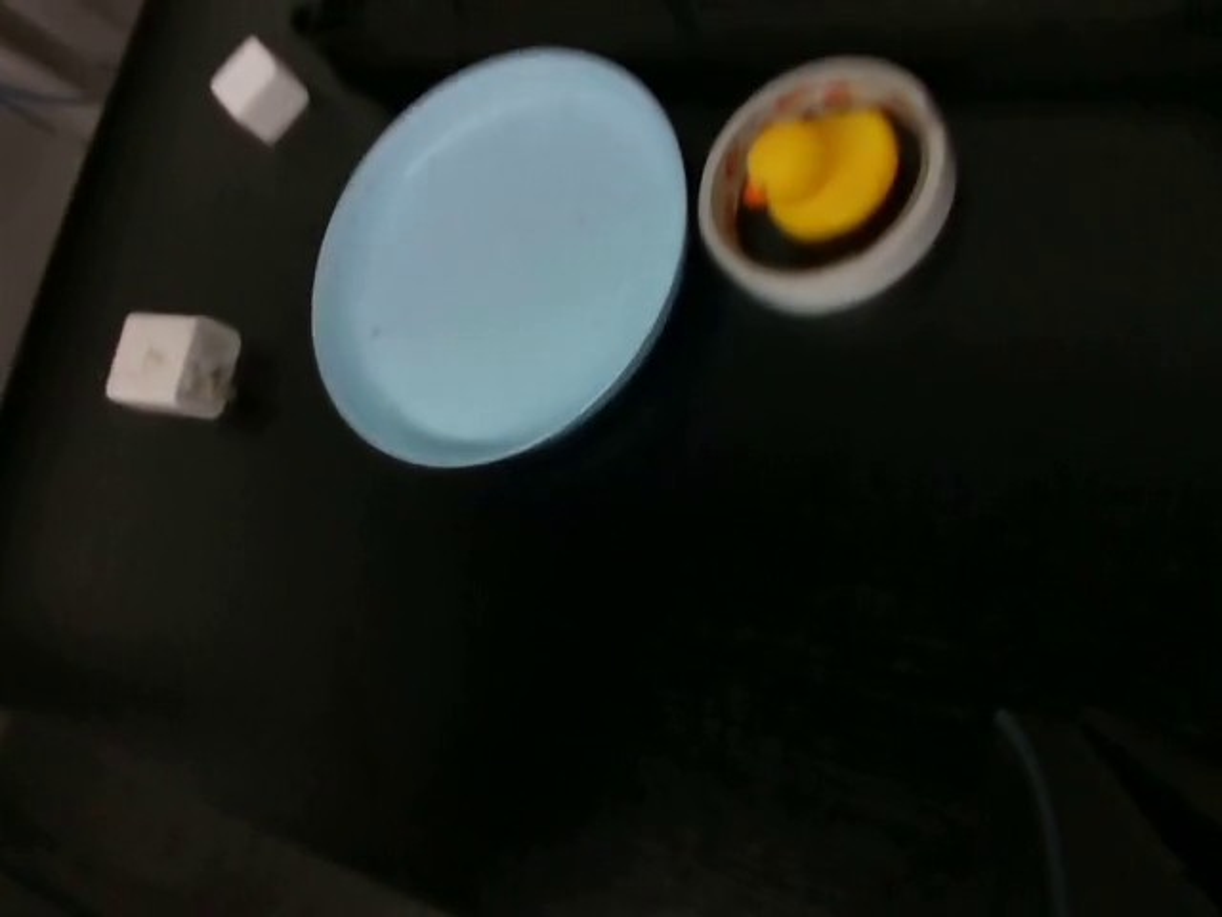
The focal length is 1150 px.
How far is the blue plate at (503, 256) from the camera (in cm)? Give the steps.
True size ≈ 18.7 cm
Opposite edges: (432, 465), (570, 51)
Size in pixels = √((570 − 432)² + (465 − 51)²) = 436 px
Depth = focal length × true size / size in pixels = 1150 × 18.7 / 436 = 49.3 cm
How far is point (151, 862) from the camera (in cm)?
51.2
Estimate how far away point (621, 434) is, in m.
0.455
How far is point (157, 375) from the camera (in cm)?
55.1
